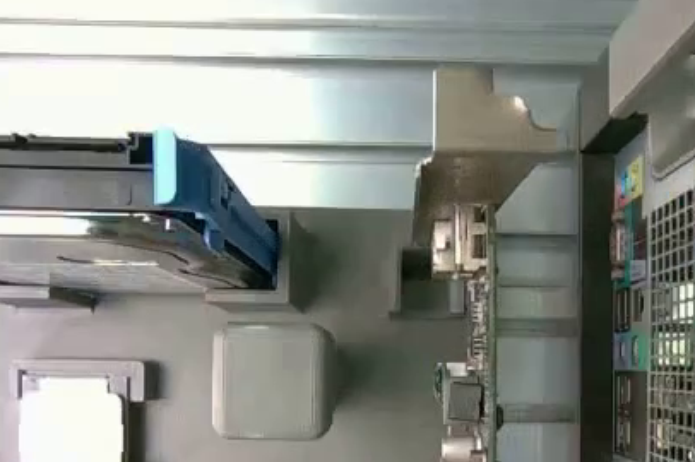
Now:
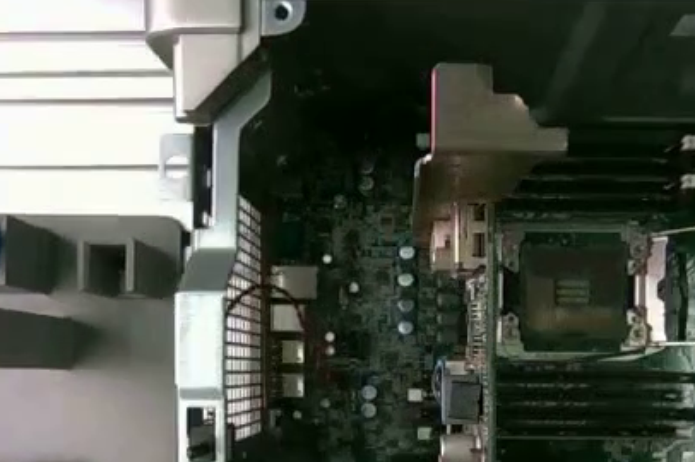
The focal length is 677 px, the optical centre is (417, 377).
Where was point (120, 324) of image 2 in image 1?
[393, 350]
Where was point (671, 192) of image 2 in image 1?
out of view
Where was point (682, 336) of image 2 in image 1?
out of view
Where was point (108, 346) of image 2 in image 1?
[383, 380]
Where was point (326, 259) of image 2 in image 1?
hidden
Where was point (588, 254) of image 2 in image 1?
out of view
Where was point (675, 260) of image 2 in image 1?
out of view
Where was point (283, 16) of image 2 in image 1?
out of view
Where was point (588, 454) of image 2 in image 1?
out of view
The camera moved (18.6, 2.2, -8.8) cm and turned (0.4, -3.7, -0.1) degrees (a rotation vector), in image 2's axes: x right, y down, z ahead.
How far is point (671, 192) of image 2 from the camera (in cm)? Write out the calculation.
Same point in image 1: out of view, so can't triangulate
Depth ≈ 36.7 cm
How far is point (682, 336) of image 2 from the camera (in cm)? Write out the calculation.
Same point in image 1: out of view, so can't triangulate
Depth ≈ 36.9 cm
